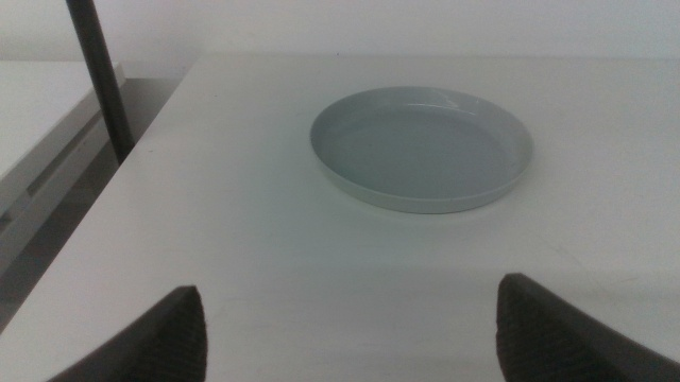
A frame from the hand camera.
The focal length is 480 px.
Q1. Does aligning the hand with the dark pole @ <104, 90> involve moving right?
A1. No.

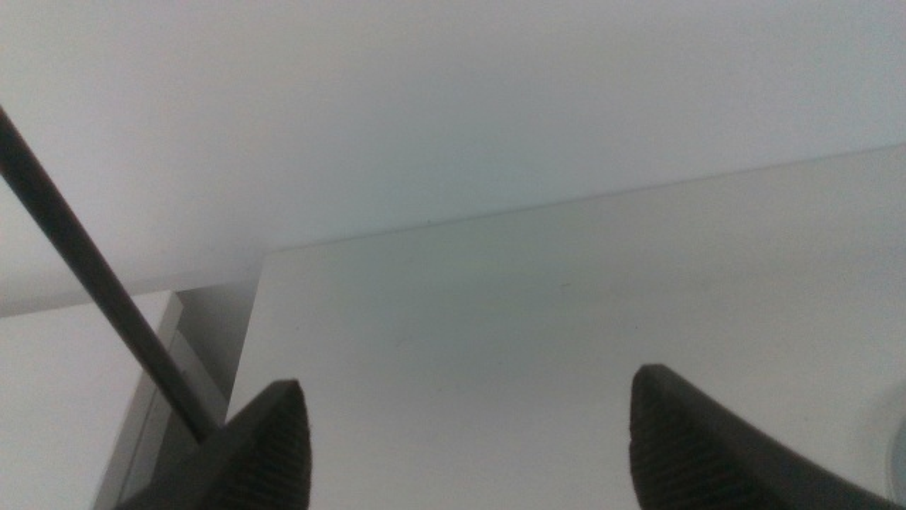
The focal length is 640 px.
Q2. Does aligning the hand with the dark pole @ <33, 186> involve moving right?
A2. No.

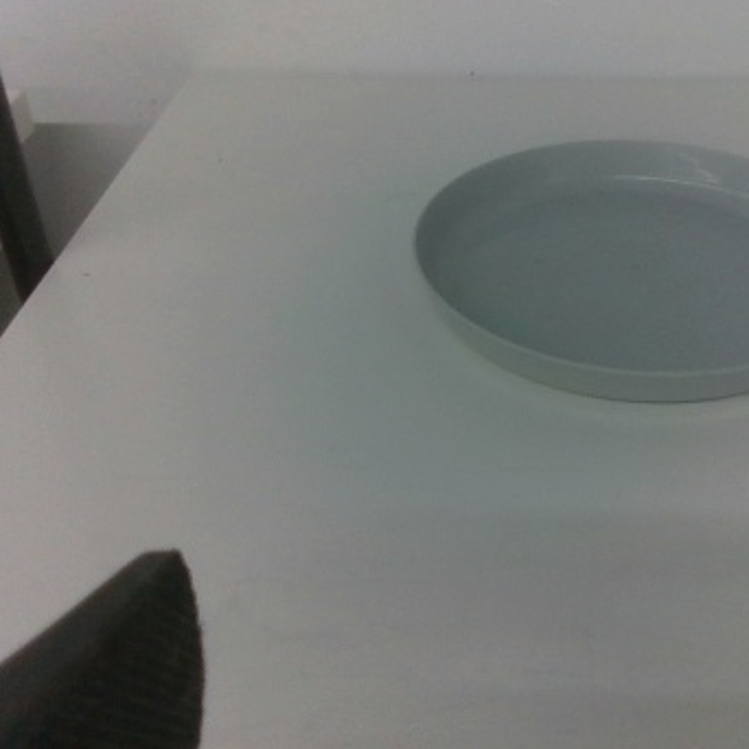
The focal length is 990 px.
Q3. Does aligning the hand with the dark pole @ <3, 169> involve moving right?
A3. No.

